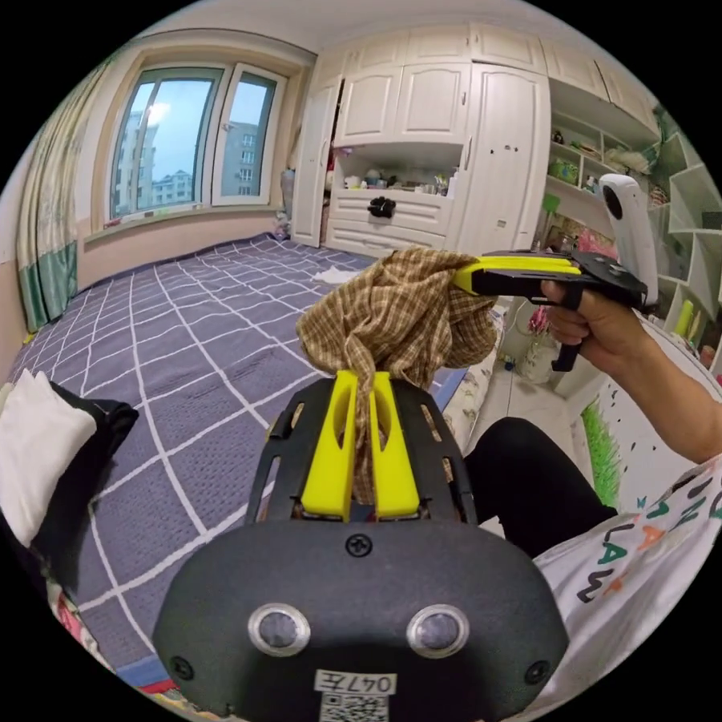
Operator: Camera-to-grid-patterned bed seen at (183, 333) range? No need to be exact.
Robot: about 533 millimeters
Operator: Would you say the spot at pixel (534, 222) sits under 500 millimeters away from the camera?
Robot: nope
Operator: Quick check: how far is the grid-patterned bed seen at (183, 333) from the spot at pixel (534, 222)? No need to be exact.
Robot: about 1562 millimeters
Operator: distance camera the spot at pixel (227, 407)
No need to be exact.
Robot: about 361 millimeters
